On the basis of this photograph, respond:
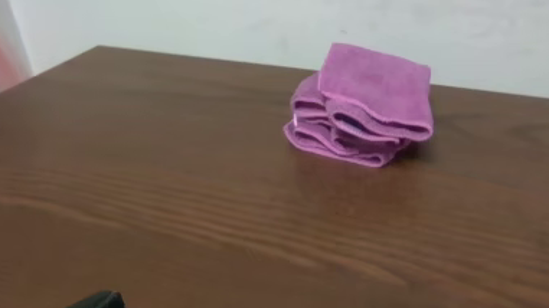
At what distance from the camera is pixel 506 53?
565 mm

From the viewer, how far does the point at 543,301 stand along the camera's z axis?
0.291 meters

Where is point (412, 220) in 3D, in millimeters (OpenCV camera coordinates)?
(113, 55, 372)

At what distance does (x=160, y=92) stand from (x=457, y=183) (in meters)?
0.383

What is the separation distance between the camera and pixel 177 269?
346mm

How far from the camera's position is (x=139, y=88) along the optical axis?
0.630 m

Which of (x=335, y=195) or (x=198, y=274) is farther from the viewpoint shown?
(x=335, y=195)

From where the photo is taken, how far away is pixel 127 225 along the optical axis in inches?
15.50

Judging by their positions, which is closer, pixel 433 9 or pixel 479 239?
pixel 479 239

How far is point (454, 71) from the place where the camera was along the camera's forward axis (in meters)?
0.604

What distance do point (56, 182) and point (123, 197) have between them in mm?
74

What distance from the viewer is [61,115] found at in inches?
22.59

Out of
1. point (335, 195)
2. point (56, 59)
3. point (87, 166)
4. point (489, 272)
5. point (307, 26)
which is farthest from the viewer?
point (56, 59)

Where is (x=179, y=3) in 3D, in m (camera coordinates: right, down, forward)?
(-0.138, -0.223, 0.719)

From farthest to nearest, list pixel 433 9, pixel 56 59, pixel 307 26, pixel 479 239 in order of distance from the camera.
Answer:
pixel 56 59 → pixel 307 26 → pixel 433 9 → pixel 479 239

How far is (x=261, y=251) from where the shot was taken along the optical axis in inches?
13.96

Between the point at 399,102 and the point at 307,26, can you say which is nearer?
the point at 399,102

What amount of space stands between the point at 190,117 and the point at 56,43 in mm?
430

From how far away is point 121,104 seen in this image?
1.947 feet

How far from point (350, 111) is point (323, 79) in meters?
0.044

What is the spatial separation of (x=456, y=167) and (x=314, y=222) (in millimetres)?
156

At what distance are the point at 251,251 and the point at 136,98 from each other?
1.060 feet

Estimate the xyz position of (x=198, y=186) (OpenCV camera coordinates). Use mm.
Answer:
(-67, 29, 433)
